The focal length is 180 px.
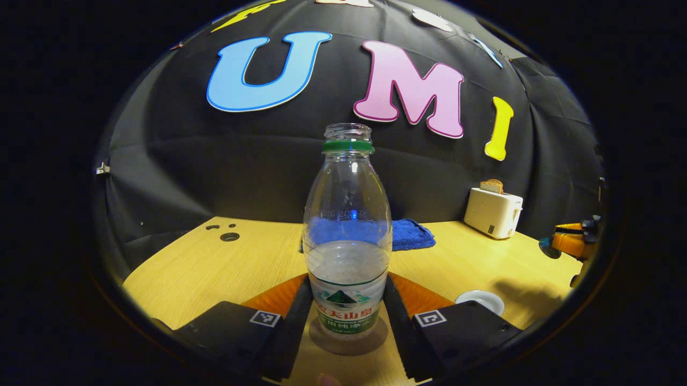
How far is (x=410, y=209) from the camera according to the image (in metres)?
0.48

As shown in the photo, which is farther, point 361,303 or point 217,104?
point 217,104

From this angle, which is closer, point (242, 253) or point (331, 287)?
point (331, 287)

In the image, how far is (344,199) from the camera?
0.09m

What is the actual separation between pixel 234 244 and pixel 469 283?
50.3 cm

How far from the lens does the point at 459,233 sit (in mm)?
452

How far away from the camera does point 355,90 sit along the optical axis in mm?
319

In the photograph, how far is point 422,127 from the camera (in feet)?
1.23

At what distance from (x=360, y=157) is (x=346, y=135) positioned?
1.7 cm

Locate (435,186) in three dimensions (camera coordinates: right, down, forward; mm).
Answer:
(270, -31, 458)

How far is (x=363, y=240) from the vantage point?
94 mm

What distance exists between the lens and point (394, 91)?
0.33m

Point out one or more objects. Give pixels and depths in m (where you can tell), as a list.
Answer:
- bottle [348, 236]: 0.093 m
- round coaster [349, 343]
- toaster [494, 213]
- cup [480, 299]
- blue cloth [410, 234]: 0.409 m
- table [214, 262]: 0.240 m

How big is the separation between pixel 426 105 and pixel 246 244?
1.937 ft

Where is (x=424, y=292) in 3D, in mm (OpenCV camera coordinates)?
(57, 77, 94)

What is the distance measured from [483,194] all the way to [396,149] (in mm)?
377

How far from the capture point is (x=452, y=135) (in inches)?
15.39

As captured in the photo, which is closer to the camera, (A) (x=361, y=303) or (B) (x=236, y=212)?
(A) (x=361, y=303)
